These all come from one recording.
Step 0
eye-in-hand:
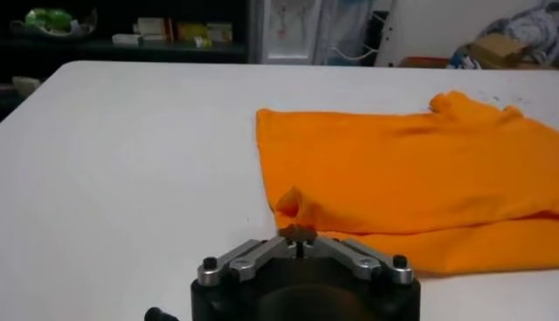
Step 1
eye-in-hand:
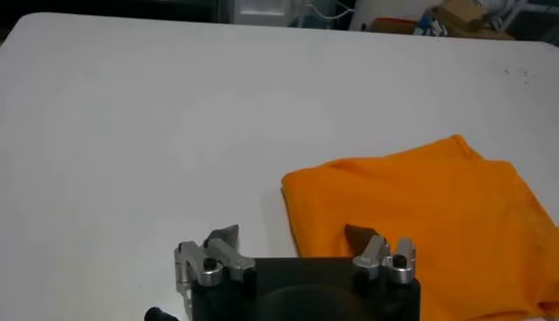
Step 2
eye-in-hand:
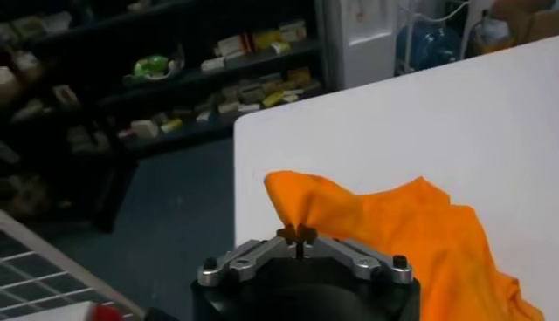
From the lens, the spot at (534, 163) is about 0.388 meters away.
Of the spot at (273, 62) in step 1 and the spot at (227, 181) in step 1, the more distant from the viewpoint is the spot at (273, 62) in step 1.
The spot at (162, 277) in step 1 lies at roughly 0.210 meters from the camera.
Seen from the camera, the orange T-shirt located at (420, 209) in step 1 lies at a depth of 0.284 meters.
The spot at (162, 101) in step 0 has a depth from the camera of 0.474 meters.
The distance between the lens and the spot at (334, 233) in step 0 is 0.298 meters.
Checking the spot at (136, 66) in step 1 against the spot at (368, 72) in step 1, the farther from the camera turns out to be the spot at (368, 72) in step 1.
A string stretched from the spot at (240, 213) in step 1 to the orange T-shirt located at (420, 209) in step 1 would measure 0.176 meters.
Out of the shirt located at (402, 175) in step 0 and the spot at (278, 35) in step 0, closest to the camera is the shirt located at (402, 175) in step 0.
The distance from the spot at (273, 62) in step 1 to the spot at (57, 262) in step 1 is 0.370 meters.
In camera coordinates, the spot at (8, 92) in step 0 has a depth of 1.632 meters.
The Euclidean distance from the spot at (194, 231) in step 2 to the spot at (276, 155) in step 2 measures 1.149 meters.
